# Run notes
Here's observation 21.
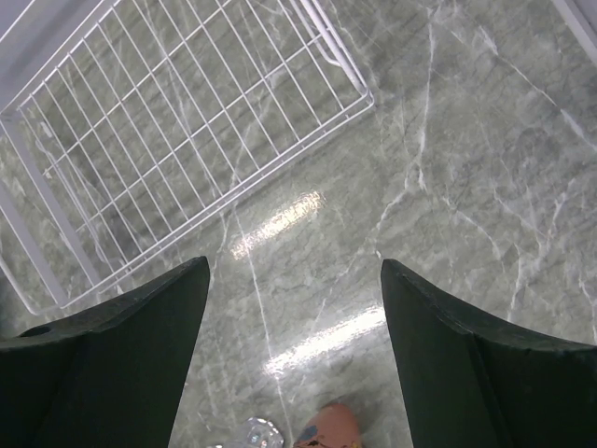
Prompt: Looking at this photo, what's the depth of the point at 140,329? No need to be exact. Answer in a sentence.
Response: From where the picture was taken, the point at 140,329 is about 9 centimeters away.

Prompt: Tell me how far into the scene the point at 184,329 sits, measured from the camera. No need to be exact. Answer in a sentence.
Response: The photo places the point at 184,329 at a depth of 12 centimeters.

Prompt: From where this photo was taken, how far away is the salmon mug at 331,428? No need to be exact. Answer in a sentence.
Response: The z-distance from the camera to the salmon mug at 331,428 is 39 centimeters.

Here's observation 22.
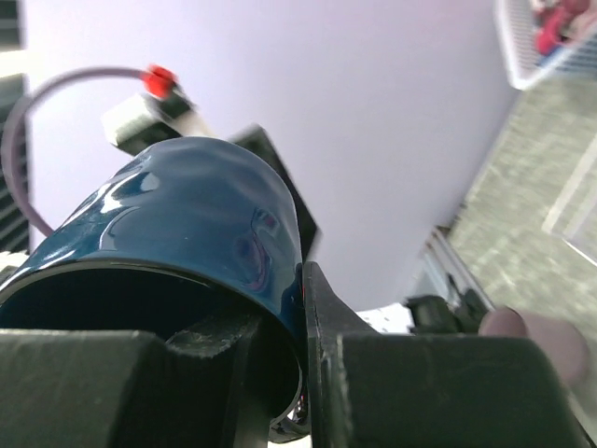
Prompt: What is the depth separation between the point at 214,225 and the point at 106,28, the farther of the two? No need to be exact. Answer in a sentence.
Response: Compared with the point at 214,225, the point at 106,28 is farther from the lens by 50 centimeters.

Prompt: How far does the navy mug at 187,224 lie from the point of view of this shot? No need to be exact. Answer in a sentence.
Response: From the viewpoint of this photo, the navy mug at 187,224 is 11 centimeters away.

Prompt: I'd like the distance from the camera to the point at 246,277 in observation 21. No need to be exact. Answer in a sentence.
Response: The distance from the camera to the point at 246,277 in observation 21 is 46 centimeters.

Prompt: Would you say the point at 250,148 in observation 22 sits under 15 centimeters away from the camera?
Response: No

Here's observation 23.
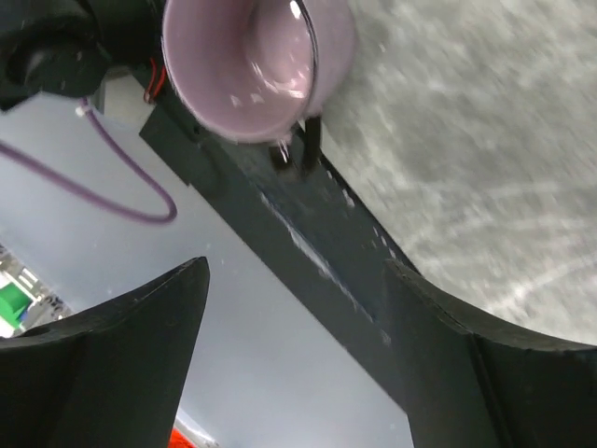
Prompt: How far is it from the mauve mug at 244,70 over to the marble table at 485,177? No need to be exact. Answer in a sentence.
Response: The real-world distance between the mauve mug at 244,70 and the marble table at 485,177 is approximately 18 centimeters.

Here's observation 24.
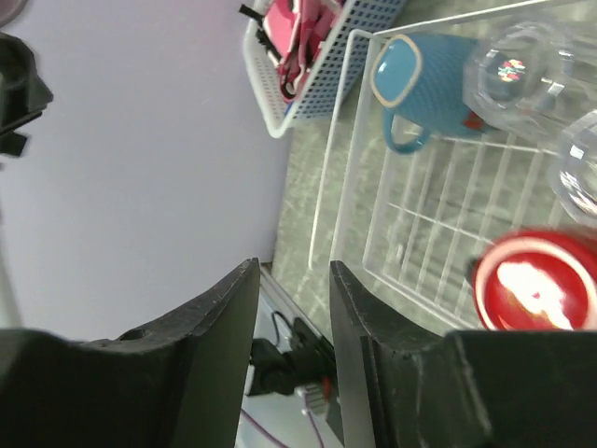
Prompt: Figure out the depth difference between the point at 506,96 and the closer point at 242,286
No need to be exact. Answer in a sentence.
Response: The front-to-back separation from the point at 242,286 back to the point at 506,96 is 11 centimeters.

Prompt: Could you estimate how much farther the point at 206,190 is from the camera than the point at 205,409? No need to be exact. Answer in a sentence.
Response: Along the optical axis, the point at 206,190 is offset behind the point at 205,409 by 67 centimeters.

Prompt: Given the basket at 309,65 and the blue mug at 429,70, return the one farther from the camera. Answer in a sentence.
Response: Measured from the camera, the farther of the basket at 309,65 and the blue mug at 429,70 is the basket.

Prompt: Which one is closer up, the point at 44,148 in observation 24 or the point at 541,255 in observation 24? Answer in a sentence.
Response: Between the point at 541,255 in observation 24 and the point at 44,148 in observation 24, the nearer to the camera turns out to be the point at 541,255 in observation 24.

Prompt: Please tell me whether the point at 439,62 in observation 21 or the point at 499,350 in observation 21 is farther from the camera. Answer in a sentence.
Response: Given the point at 439,62 in observation 21 and the point at 499,350 in observation 21, the farther one from the lens is the point at 439,62 in observation 21.

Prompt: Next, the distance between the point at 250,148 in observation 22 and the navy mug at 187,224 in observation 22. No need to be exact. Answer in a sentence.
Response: Going straight from the point at 250,148 in observation 22 to the navy mug at 187,224 in observation 22 covers 18 centimeters.

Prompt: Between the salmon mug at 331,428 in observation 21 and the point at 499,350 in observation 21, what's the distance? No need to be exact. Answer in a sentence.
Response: The distance from the salmon mug at 331,428 in observation 21 to the point at 499,350 in observation 21 is 39 centimeters.

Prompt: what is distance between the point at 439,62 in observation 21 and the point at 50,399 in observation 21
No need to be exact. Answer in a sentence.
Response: The actual distance between the point at 439,62 in observation 21 and the point at 50,399 in observation 21 is close to 40 centimeters.

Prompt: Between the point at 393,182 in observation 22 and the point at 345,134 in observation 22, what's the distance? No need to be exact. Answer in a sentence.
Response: The distance separating the point at 393,182 in observation 22 and the point at 345,134 in observation 22 is roughly 15 centimeters.

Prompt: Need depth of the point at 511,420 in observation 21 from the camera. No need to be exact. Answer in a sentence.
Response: The point at 511,420 in observation 21 is at a depth of 6 centimeters.

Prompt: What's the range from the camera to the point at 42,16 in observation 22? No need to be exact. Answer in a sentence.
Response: The range from the camera to the point at 42,16 in observation 22 is 60 centimeters.

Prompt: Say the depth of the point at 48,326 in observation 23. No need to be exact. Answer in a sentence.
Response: The scene depth at the point at 48,326 in observation 23 is 8 centimeters.

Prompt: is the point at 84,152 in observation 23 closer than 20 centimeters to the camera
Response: No

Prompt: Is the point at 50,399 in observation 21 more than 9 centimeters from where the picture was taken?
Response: No

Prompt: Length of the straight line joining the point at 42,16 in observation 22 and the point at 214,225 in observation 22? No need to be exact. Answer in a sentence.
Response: The distance separating the point at 42,16 in observation 22 and the point at 214,225 in observation 22 is roughly 73 centimeters.

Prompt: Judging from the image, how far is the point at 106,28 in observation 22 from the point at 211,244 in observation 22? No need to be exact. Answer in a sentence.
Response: A string stretched from the point at 106,28 in observation 22 to the point at 211,244 in observation 22 would measure 68 centimeters.

